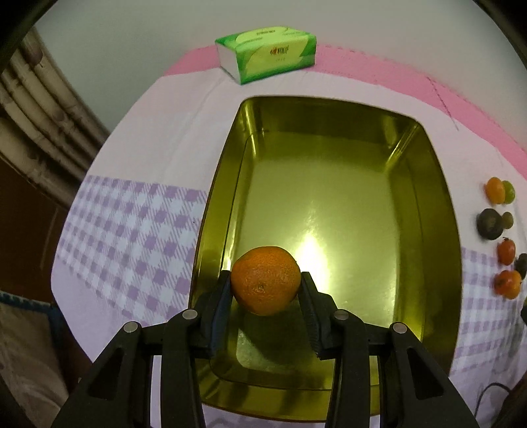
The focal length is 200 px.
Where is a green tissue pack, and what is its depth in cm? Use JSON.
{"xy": [257, 54], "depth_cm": 20.4}
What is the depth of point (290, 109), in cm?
16.5
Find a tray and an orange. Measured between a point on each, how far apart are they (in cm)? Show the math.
Tray: pixel (343, 184), depth ≈ 16.9 cm
Orange: pixel (266, 275), depth ≈ 10.5 cm
Difference across the image ≈ 9.2 cm
Depth difference = 16.9 − 10.5 = 6.4 cm
Total distance = √(difference across the image² + depth difference²) = √(9.2² + 6.4²) = 11.2 cm
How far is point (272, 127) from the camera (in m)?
0.189
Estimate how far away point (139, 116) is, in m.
0.251
